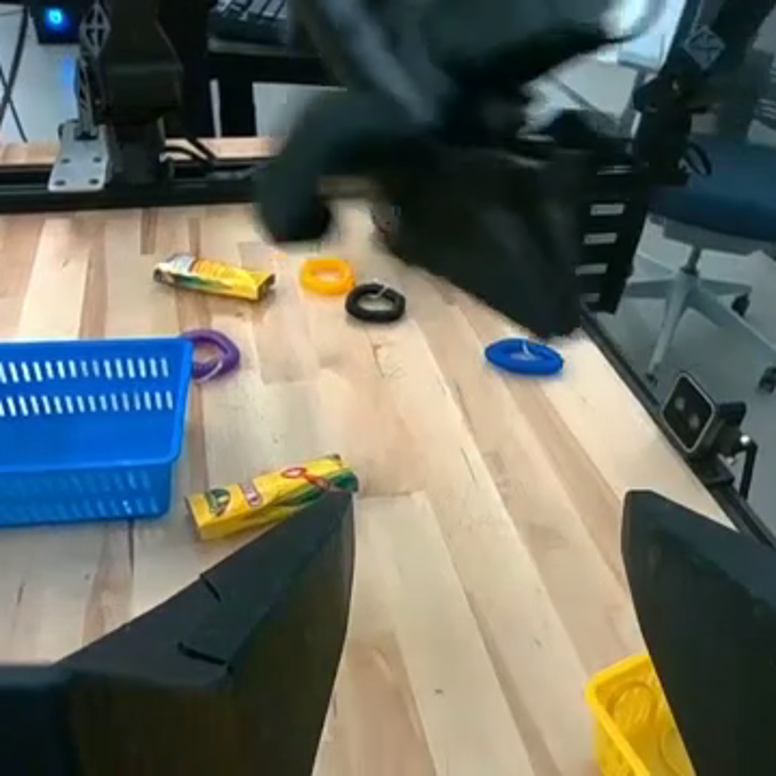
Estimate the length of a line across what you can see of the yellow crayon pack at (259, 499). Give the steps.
Actual size ≈ 9.3 cm
Edges: (194, 519), (352, 473)
Size in pixels = √((352 - 194)² + (519 - 473)²) = 165 px
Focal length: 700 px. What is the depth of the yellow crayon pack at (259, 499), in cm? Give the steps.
Depth = focal length × actual size / size in pixels = 700 × 9.3 / 165 = 39.5 cm
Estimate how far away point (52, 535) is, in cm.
39.2
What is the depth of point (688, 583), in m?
0.085
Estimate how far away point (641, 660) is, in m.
0.305
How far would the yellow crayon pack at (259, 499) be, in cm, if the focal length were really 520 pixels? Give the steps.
Depth = focal length × actual size / size in pixels = 520 × 9.3 / 165 = 29.3 cm
